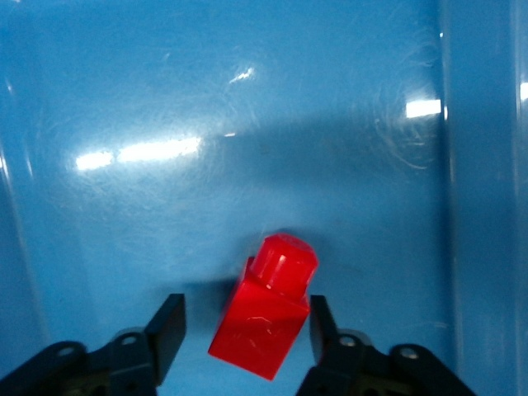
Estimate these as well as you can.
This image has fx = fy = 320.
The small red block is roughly 3.2 centimeters across.
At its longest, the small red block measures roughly 6.1 centimeters.
